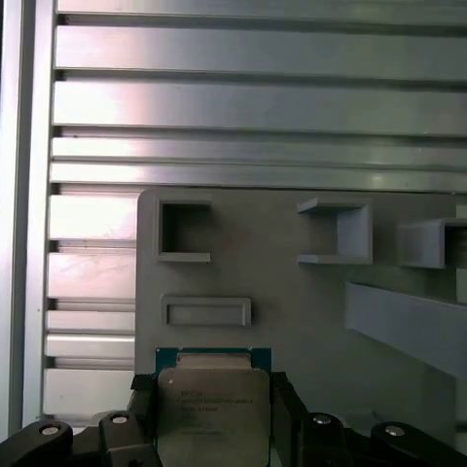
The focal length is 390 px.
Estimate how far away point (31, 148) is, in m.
0.27
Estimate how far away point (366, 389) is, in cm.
25.7
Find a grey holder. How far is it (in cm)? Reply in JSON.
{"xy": [436, 243], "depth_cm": 22.3}
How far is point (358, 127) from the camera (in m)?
0.27
